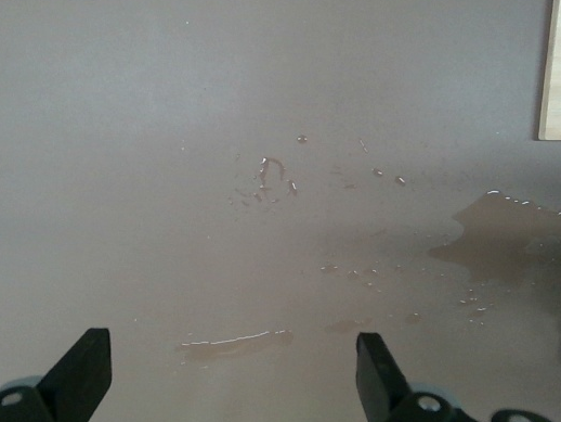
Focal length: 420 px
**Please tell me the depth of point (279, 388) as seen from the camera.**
68.8cm

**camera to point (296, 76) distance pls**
58.4cm

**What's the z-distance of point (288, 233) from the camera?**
63.3cm

